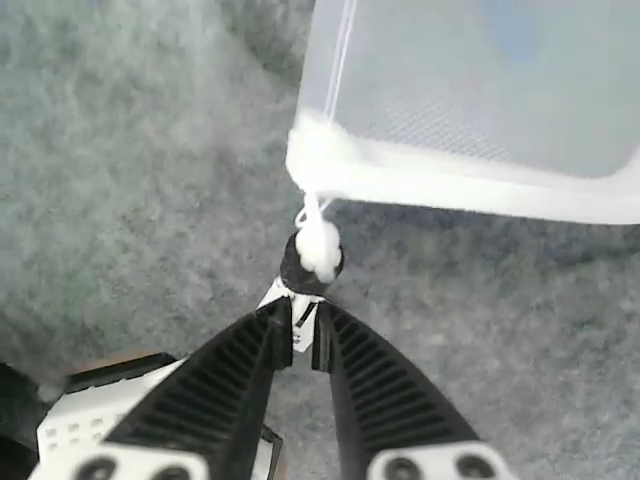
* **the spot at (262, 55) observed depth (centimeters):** 14.0
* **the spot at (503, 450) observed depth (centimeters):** 20.8
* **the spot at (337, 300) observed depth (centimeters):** 17.6
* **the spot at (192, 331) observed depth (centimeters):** 18.6
